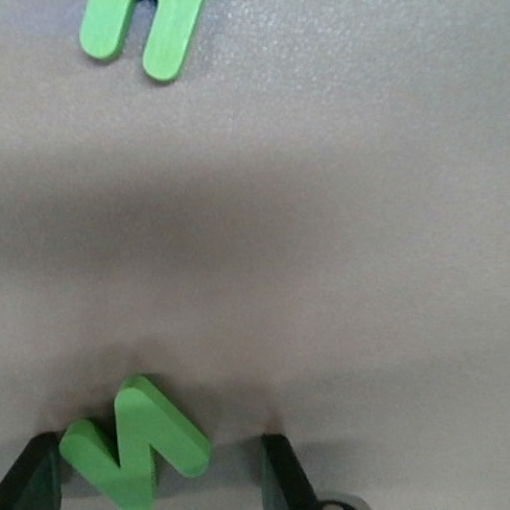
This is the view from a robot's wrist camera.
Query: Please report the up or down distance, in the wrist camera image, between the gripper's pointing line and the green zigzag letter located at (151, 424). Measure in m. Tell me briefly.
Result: About 0.019 metres up.
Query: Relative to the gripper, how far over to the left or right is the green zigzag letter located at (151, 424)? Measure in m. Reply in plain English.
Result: 0.001 metres left to line up with the green zigzag letter located at (151, 424).
